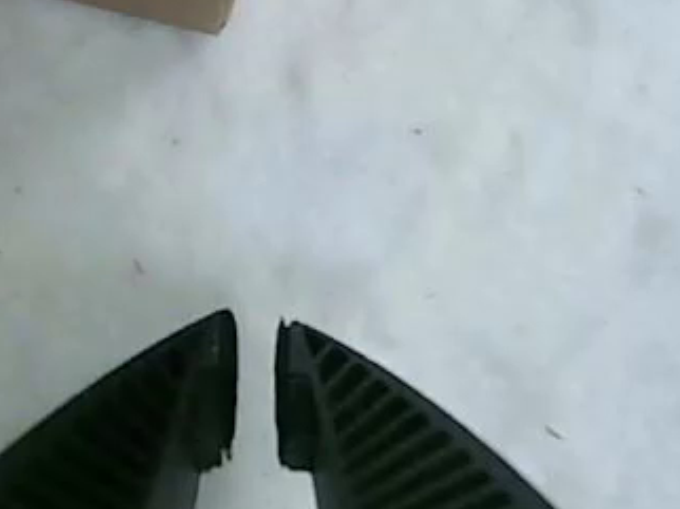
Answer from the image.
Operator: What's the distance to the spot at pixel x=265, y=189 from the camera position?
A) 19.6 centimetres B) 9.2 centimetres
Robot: A
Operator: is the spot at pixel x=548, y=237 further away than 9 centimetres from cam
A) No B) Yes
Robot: B
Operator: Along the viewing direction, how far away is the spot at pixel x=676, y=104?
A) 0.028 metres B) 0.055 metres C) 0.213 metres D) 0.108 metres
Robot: C
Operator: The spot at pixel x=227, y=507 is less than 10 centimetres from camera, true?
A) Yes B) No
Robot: B
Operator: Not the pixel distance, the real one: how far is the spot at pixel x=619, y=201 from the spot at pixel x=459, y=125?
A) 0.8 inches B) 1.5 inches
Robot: B
